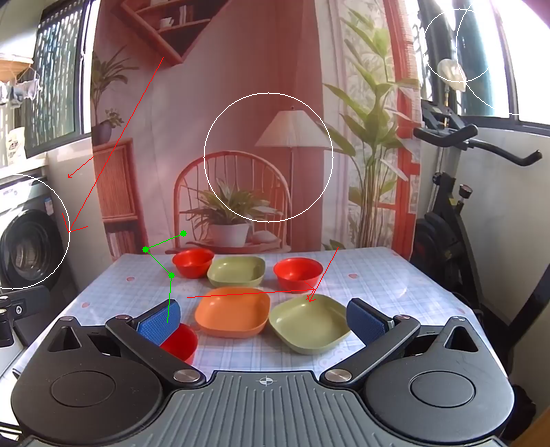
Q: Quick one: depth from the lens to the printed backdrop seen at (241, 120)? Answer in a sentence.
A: The printed backdrop seen at (241, 120) sits 0.777 metres from the camera.
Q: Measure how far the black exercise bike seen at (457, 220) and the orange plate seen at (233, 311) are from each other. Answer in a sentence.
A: The estimated distance from the orange plate seen at (233, 311) to the black exercise bike seen at (457, 220) is 0.842 metres.
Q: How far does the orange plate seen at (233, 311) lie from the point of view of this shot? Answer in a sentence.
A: From the viewpoint of this photo, the orange plate seen at (233, 311) is 0.541 metres away.
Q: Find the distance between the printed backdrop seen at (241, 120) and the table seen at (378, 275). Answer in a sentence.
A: The printed backdrop seen at (241, 120) and the table seen at (378, 275) are 0.633 metres apart.
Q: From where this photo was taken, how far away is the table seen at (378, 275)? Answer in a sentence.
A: The distance between the lens and the table seen at (378, 275) is 0.646 metres.
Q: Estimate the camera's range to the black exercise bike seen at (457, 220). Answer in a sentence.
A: The estimated depth of the black exercise bike seen at (457, 220) from the camera is 0.750 metres.
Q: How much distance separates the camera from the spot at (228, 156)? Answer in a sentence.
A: From where the picture was taken, the spot at (228, 156) is about 0.823 metres away.
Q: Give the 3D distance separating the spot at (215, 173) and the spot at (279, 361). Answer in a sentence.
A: From the spot at (215, 173) to the spot at (279, 361) it is 0.643 metres.
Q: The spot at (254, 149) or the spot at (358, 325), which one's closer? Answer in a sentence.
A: Between the spot at (358, 325) and the spot at (254, 149), the lens is nearest to the spot at (358, 325).
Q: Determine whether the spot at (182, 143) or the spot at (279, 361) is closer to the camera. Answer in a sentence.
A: Checking the spot at (182, 143) against the spot at (279, 361), the one with less depth is the spot at (279, 361).
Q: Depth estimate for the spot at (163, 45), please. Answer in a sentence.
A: From the viewpoint of this photo, the spot at (163, 45) is 0.667 metres away.
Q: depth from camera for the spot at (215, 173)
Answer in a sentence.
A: In this image, the depth of the spot at (215, 173) is roughly 0.844 metres.
